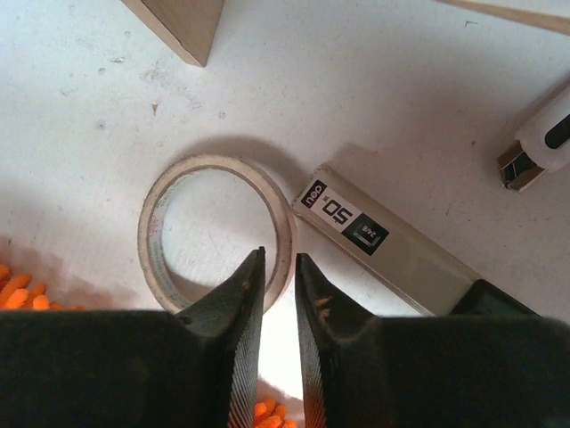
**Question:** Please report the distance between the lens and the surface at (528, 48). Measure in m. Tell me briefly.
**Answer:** The camera is 0.178 m from the surface at (528, 48).

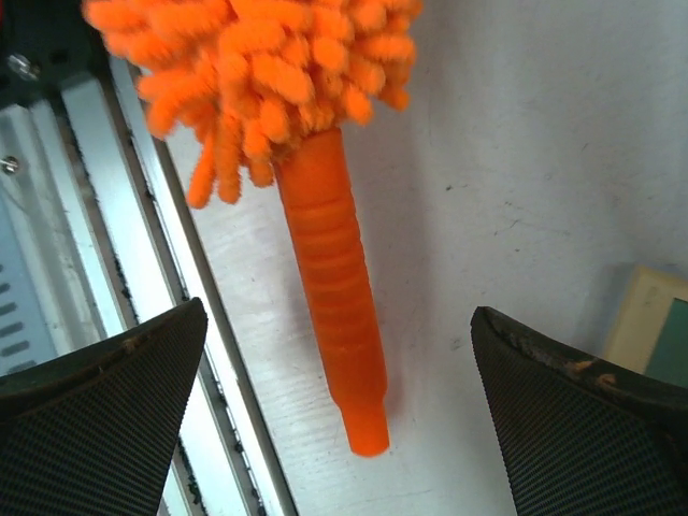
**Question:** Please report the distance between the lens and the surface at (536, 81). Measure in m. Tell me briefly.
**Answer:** The camera is 0.197 m from the surface at (536, 81).

